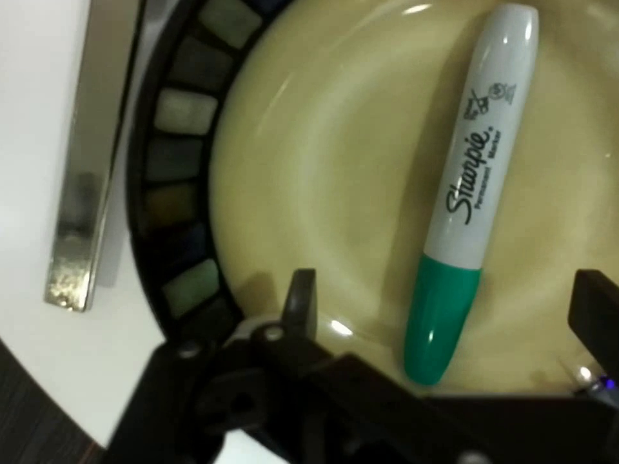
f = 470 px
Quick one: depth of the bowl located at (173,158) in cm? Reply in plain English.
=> The bowl located at (173,158) sits 13.7 centimetres from the camera.
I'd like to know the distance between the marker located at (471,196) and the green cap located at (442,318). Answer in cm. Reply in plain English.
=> The direct distance between the marker located at (471,196) and the green cap located at (442,318) works out to 4.7 centimetres.
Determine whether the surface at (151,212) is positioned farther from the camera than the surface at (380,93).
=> no
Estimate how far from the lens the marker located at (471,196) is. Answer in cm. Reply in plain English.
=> The depth at the marker located at (471,196) is 16.2 centimetres.
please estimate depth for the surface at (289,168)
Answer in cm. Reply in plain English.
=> The depth at the surface at (289,168) is 16.8 centimetres.
